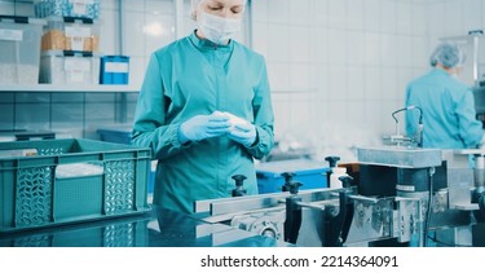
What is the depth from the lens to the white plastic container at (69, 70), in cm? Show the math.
Opposite edges: (39, 65), (99, 68)
Actual size across the line of sight ≈ 26.7 cm
Size in pixels = √((99 - 39)² + (68 - 65)²) = 60 px
Focal length ≈ 570 px
Distance = focal length × actual size / size in pixels = 570 × 26.7 / 60 = 253.7 cm
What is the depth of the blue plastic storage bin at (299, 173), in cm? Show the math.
Opposite edges: (256, 177), (329, 170)
Actual size across the line of sight ≈ 37.3 cm
Size in pixels = √((329 - 256)² + (177 - 170)²) = 73 px
Distance = focal length × actual size / size in pixels = 570 × 37.3 / 73 = 291.2 cm
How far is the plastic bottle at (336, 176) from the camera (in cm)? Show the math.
Opposite edges: (338, 166), (338, 188)
Actual size across the line of sight ≈ 6.6 cm
Size in pixels = 188 - 166 = 22 px
Distance = focal length × actual size / size in pixels = 570 × 6.6 / 22 = 171.0 cm
